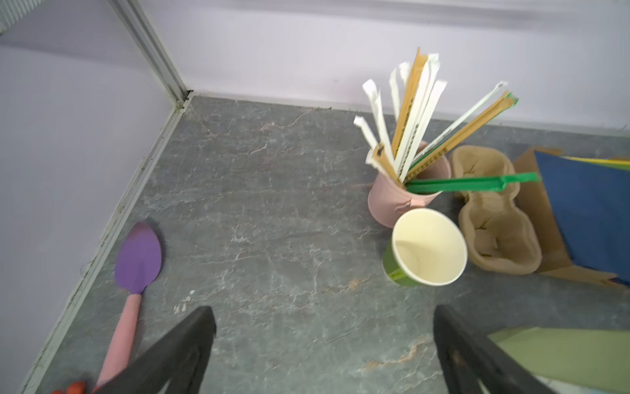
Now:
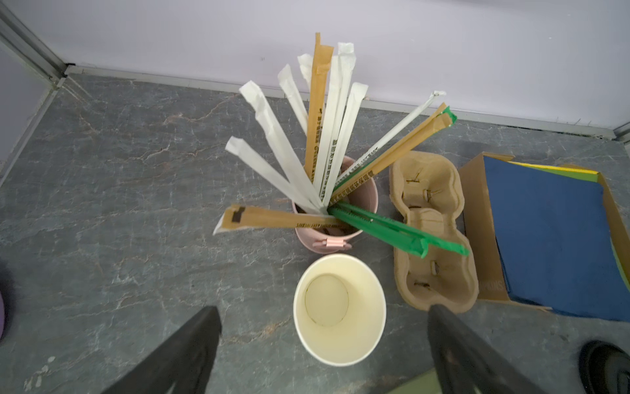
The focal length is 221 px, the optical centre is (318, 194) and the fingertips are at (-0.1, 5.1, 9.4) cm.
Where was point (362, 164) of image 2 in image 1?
[436, 144]
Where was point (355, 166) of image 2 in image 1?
[430, 147]
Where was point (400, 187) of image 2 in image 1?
[459, 175]
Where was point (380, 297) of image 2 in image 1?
[460, 240]
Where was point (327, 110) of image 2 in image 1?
[415, 101]
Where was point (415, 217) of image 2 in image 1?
[476, 197]
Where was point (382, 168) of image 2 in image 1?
[455, 145]
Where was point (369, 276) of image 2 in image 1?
[448, 225]
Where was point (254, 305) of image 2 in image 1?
[340, 265]
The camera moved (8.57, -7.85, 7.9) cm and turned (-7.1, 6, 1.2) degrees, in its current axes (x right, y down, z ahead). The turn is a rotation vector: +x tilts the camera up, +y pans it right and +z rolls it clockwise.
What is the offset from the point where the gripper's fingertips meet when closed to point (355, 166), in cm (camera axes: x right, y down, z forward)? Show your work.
Same point in image 1: (430, 147)
Lens distortion: small
Without the rotation = (430, 147) rotated by (7.1, -6, -1.2) degrees = (404, 118)
Shift in x = 404 - 355 = 49 px
Pixels from centre = 404 - 318 = 86 px
Depth = (focal length × move right - pixels from centre × move ahead) / shift = (221 × 8.57 - 86 × 7.9) / 49 = (1893.97 - 679.4) / 49 = 1214.57 / 49 = 24.8 cm
Right of the camera ≈ 4.1 cm
Down from the camera ≈ -2.9 cm
Offset = (right, down, depth) - fingertips = (4.1, -2.9, 24.8) - (-0.1, 5.1, 9.4) = (4.2, -8.0, 15.4) cm
Between the fingers? no
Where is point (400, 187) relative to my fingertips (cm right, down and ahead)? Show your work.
Same point in image 1: (459, 175)
Lens distortion: small
Without the rotation = (459, 175) rotated by (7.1, -6, -1.2) degrees = (430, 146)
Shift in y = 146 - 187 = -41 px
Pixels from centre = 146 - 194 = -48 px
Depth = (focal length × move down - pixels from centre × move ahead) / shift = (221 × (-7.85) - (-48) × 7.9) / (-41) = (-1734.85 - (-379.2)) / (-41) = -1355.65 / (-41) = 33.1 cm
Right of the camera ≈ 12.2 cm
Down from the camera ≈ -0.9 cm
Offset = (right, down, depth) - fingertips = (12.2, -0.9, 33.1) - (-0.1, 5.1, 9.4) = (12.3, -6.0, 23.7) cm
Between the fingers? no
